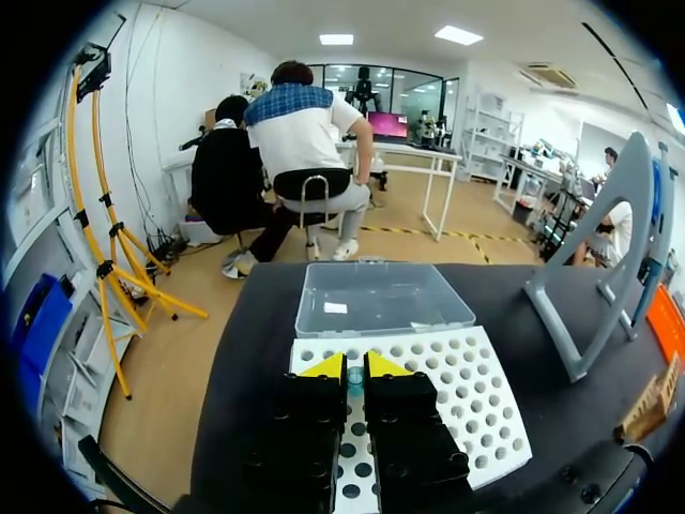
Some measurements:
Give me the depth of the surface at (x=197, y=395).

29.1 inches

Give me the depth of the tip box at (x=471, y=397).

4.0 inches

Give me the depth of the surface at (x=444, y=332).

5.4 inches

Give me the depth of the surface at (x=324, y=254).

62.3 inches

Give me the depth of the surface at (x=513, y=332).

8.3 inches

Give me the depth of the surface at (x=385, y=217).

84.0 inches

